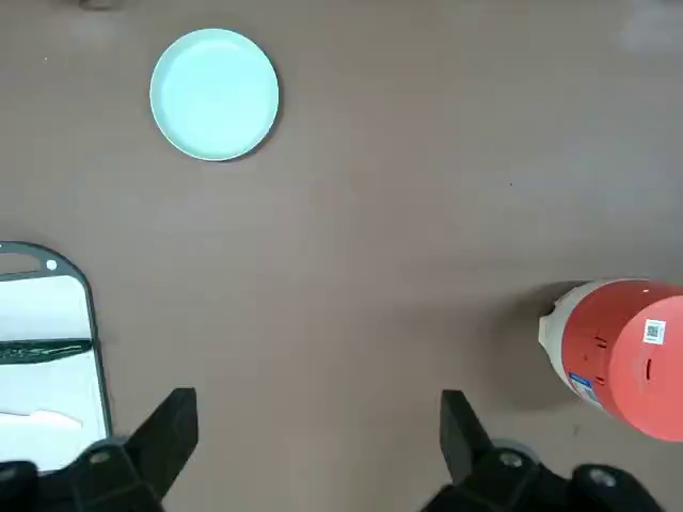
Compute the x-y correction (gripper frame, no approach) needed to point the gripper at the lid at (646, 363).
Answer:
0.332m to the right and 0.096m down
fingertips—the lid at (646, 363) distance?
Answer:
Approx. 0.449m
